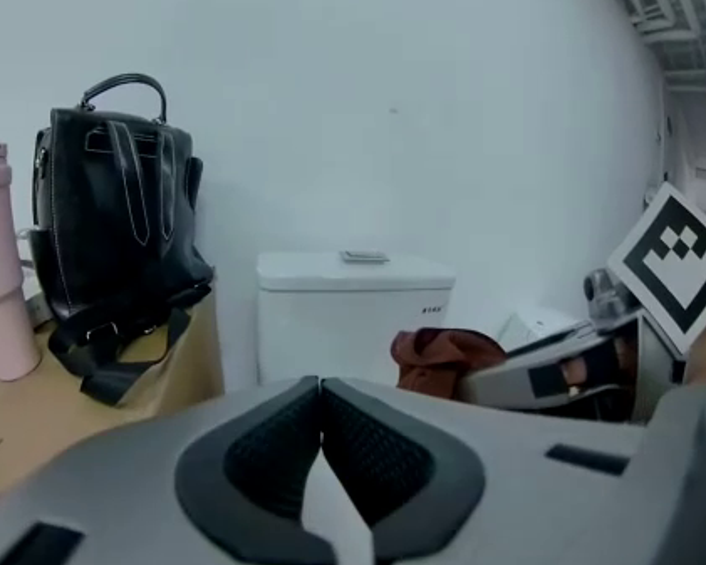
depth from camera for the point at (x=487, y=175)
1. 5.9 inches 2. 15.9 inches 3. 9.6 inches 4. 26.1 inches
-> 4
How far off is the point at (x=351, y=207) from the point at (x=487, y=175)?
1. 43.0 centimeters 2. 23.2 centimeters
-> 1
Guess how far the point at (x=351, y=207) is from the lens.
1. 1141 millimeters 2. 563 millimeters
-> 2
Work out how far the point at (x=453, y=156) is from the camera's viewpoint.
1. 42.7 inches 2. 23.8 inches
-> 2
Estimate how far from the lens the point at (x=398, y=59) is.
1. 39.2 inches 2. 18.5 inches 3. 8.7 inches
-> 2
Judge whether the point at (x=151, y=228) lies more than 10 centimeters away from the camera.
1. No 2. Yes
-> 2
